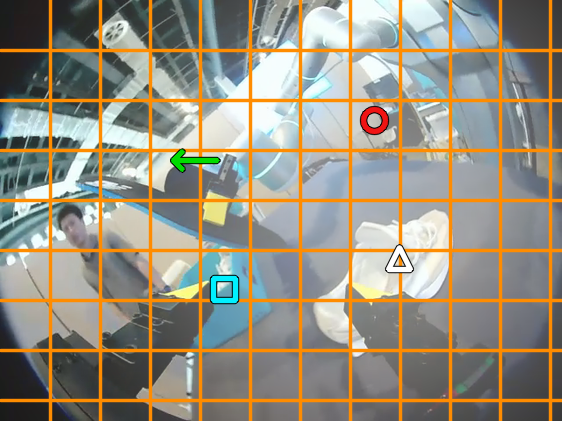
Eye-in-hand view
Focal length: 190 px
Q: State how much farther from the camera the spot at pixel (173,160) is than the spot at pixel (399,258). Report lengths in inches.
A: 78.5
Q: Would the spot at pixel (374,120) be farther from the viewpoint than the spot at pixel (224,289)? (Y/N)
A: Y
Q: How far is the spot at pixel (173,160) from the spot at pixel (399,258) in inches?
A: 106.3
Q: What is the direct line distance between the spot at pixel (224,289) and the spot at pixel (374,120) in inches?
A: 109.3
